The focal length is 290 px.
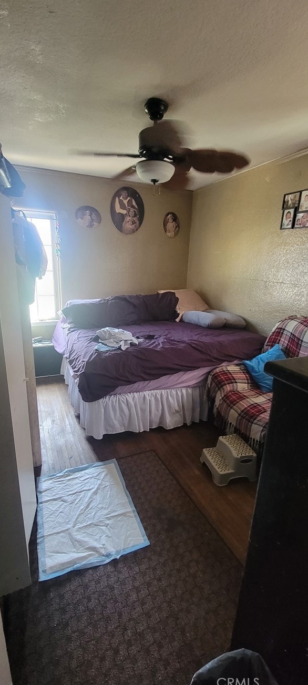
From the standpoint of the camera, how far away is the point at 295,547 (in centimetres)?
59

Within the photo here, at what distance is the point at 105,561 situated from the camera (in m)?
1.41

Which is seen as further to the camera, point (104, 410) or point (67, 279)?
point (67, 279)

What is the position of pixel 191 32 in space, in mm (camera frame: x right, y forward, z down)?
(159, 1244, -1328)

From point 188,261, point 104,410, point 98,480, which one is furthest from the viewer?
point 188,261

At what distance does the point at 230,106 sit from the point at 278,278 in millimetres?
1501

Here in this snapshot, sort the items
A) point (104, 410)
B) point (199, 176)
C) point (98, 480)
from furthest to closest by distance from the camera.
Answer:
point (199, 176) → point (104, 410) → point (98, 480)

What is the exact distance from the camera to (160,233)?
4042mm

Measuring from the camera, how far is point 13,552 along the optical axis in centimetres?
124

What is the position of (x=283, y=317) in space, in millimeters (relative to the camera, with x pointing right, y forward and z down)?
(1258, 2816, -240)

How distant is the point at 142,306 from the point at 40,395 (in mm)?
1573

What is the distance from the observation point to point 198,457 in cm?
218

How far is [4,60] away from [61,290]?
2.40 m

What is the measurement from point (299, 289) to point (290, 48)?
170cm

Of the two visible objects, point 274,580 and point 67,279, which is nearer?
point 274,580

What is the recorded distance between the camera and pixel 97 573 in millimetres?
1363

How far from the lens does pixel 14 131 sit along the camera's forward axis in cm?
225

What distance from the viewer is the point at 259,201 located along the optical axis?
2.96 metres

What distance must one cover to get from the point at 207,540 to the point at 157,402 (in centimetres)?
110

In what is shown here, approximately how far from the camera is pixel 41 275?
6.27 ft

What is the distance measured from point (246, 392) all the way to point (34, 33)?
2389mm

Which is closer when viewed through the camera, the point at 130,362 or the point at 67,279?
the point at 130,362

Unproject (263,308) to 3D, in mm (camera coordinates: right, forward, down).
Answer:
(1149, 3045, -359)
